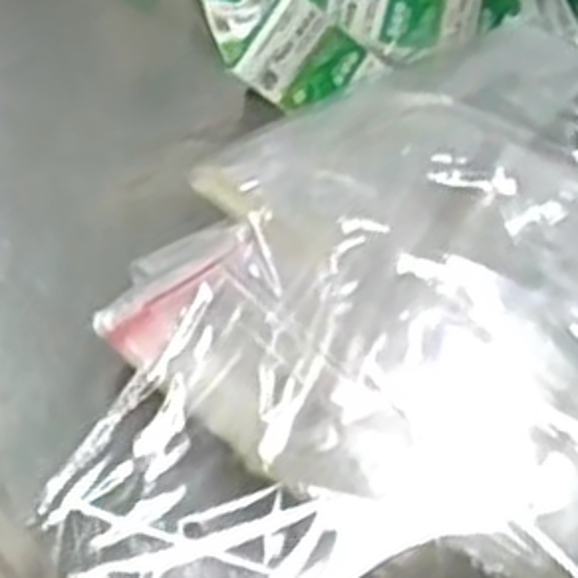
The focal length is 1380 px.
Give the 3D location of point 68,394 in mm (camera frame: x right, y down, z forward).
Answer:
(-113, 54, 709)

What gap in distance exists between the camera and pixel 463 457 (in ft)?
2.131

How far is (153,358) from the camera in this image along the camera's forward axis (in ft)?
2.235

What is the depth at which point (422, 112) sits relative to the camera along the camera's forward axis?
2.628 ft

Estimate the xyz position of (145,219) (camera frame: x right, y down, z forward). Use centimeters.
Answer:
(-8.3, -4.0, 80.1)

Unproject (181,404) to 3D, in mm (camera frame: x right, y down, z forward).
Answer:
(-51, 55, 664)

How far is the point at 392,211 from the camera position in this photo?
730 mm

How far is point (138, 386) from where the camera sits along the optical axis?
673mm

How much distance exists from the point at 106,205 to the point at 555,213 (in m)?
0.259

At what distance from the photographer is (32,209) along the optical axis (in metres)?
0.811

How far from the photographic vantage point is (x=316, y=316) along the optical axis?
690 mm

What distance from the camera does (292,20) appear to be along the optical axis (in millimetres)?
819

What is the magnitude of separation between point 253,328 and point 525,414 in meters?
0.135

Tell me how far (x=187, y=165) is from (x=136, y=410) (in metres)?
0.216

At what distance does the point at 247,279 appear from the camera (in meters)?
0.702
